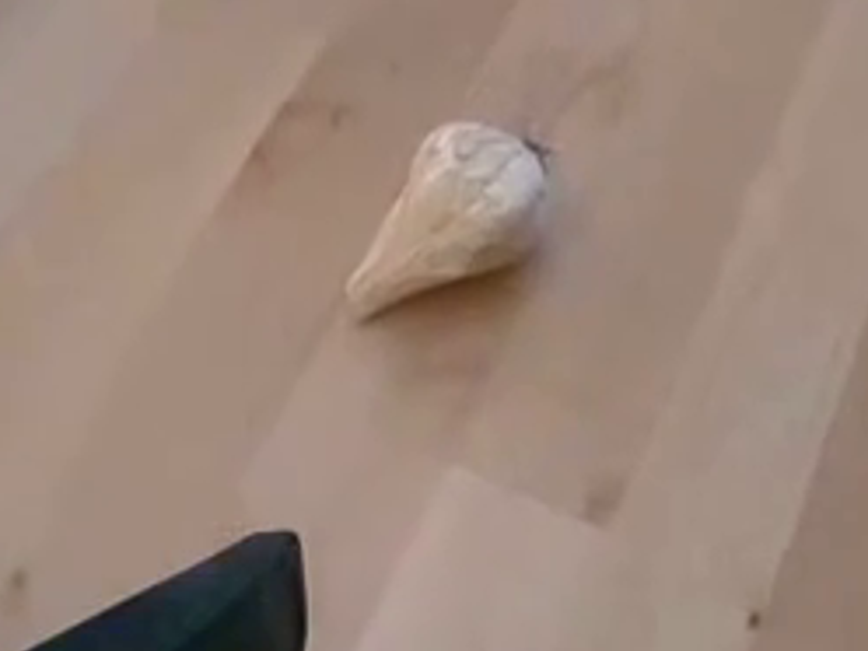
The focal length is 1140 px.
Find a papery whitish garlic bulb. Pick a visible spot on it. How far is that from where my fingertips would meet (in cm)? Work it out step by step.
Where the fingertips would meet: pixel (664, 604), depth ≈ 11.0 cm
Papery whitish garlic bulb: pixel (460, 232), depth ≈ 30.6 cm
Ahead = object depth − fingertip depth = 30.6 − 11.0 = 19.6 cm
Right of the fingertips ≈ -3.7 cm
Down from the fingertips ≈ -6.6 cm
Distance = √(ahead² + right² + down²) = √(19.6² + (-3.7)² + (-6.6)²) = 21.0 cm
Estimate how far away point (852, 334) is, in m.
0.339
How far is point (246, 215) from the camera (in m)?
0.330
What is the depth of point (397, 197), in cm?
33.8
